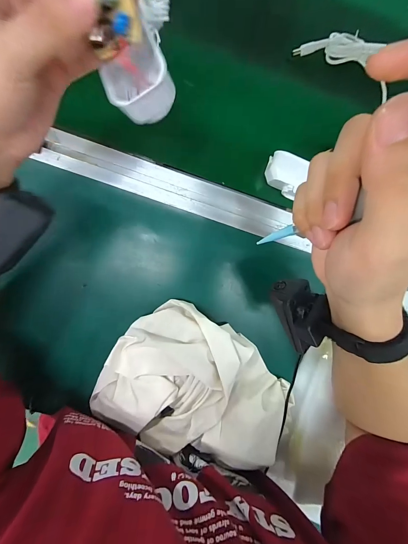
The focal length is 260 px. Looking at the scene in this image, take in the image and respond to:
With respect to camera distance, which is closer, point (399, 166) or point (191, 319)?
point (399, 166)

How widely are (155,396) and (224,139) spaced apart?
32.1 cm

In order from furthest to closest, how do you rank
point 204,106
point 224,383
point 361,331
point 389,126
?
point 204,106, point 224,383, point 361,331, point 389,126

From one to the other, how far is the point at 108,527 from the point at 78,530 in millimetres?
20

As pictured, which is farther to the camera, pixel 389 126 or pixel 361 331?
pixel 361 331

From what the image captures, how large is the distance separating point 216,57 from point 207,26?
0.093 ft

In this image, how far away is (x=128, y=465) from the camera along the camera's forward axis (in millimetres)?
230

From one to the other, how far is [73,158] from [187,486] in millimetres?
364

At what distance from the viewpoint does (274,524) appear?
0.226 metres

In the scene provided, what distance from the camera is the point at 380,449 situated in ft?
0.794

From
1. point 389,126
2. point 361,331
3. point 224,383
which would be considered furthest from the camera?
point 224,383

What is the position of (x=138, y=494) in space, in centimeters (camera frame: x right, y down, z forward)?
(-5.3, 18.0, 20.7)

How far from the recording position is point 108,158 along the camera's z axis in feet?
0.986

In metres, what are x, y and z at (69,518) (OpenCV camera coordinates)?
(-0.096, 0.175, 0.181)

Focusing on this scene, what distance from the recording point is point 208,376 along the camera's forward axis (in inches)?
11.01

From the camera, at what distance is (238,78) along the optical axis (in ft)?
0.985

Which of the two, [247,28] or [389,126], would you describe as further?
[247,28]

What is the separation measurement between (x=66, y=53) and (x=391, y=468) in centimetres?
38.6

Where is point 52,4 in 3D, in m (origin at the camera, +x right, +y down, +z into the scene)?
(-0.075, -0.133, 0.127)

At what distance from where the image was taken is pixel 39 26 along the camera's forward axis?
0.128 m

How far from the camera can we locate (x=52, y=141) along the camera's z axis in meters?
0.292

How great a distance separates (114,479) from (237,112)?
0.402 metres

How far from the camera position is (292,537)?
21.8cm
